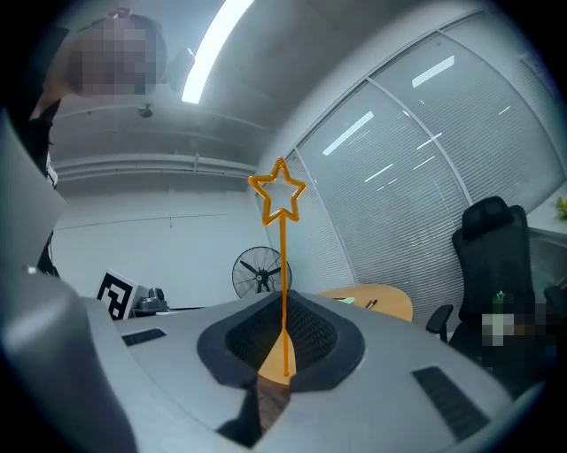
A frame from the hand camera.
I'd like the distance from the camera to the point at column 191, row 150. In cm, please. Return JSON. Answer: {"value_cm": 187.4}
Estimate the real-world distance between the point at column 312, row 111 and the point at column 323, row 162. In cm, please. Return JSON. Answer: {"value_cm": 69.6}
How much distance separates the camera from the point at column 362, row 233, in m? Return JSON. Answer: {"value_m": 1.063}
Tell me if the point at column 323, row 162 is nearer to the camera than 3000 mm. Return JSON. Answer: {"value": true}
